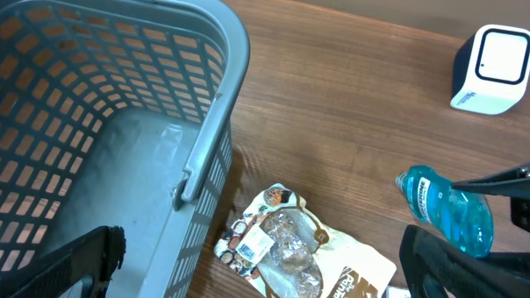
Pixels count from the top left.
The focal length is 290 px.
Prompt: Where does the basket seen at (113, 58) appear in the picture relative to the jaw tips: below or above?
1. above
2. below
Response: 1

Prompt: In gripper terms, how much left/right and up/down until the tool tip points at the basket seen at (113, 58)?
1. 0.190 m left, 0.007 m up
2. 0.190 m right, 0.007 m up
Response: 1

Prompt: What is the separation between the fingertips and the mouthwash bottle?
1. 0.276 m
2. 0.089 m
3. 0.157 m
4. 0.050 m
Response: 1

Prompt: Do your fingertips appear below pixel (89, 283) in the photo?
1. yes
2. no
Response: 2

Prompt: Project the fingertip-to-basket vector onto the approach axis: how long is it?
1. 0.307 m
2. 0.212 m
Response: 1

